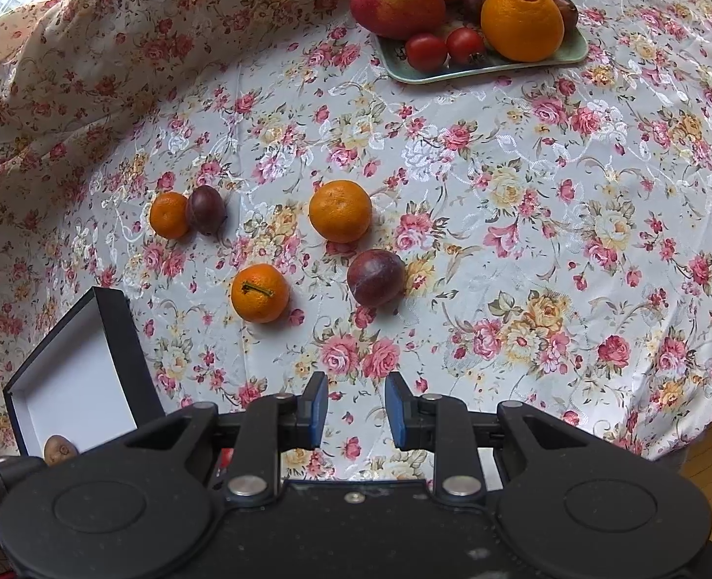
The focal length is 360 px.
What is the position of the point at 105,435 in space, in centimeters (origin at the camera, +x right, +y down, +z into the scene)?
(-26.9, 15.5, 30.1)

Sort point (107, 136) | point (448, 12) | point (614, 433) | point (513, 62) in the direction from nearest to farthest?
1. point (614, 433)
2. point (513, 62)
3. point (448, 12)
4. point (107, 136)

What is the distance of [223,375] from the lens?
27.0 cm

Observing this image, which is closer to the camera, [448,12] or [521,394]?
[521,394]

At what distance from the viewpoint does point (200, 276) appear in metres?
0.29

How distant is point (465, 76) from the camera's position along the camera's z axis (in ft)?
0.81

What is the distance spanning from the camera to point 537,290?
0.22m

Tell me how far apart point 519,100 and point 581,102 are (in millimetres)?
54

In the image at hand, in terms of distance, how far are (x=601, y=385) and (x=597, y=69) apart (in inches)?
9.84

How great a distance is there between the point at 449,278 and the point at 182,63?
341 mm

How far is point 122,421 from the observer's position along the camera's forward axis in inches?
11.56

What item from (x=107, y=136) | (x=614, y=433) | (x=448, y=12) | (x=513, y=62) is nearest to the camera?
(x=614, y=433)

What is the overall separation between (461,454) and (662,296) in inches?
9.20

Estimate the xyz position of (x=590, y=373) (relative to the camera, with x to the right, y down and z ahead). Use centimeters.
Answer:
(15.5, 5.6, 20.2)

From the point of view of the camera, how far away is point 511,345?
0.22 meters

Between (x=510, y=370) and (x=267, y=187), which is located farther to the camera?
(x=267, y=187)

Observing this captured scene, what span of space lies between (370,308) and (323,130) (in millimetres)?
146

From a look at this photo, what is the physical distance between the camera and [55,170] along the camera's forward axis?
32.9 centimetres

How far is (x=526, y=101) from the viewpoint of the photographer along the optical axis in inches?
9.05

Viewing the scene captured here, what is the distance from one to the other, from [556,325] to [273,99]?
29.2cm

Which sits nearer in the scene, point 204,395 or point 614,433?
point 614,433

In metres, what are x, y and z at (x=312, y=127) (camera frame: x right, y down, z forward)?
(-0.035, -0.131, 0.275)

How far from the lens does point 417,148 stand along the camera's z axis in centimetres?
25.0
